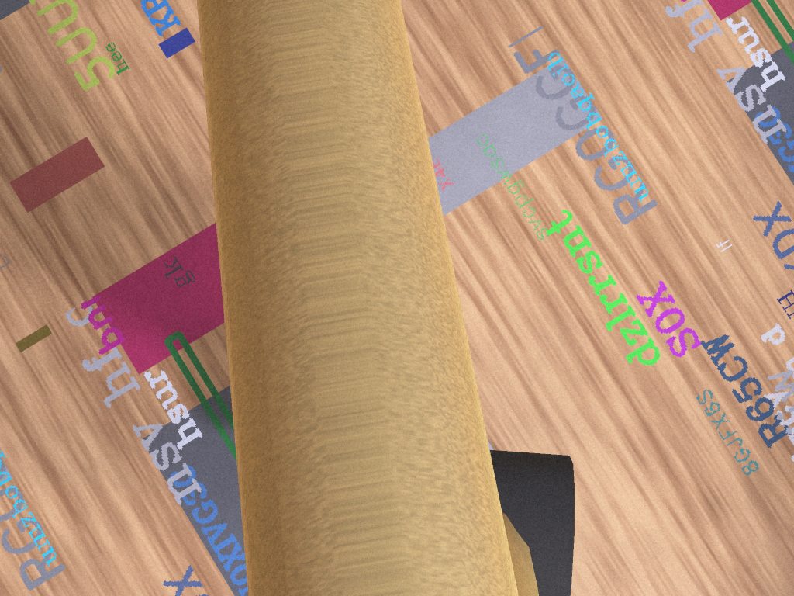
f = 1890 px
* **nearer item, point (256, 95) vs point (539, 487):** point (256, 95)
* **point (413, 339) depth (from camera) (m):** 0.362
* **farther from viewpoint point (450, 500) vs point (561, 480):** point (561, 480)
